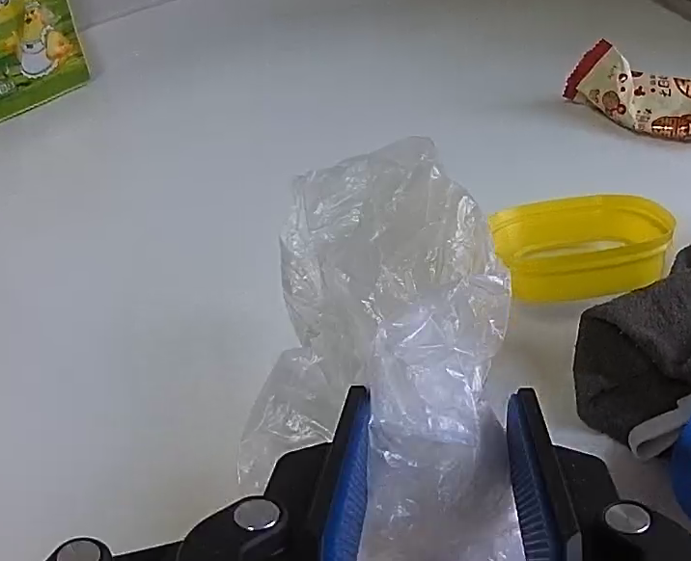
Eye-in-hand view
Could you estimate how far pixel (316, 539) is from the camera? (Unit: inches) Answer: 3.0
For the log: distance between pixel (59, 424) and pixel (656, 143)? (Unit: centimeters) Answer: 32.8
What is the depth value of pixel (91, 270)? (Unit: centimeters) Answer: 28.1
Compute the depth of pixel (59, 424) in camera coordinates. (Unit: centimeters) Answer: 21.9
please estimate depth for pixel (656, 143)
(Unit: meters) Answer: 0.289
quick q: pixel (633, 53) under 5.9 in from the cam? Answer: nope
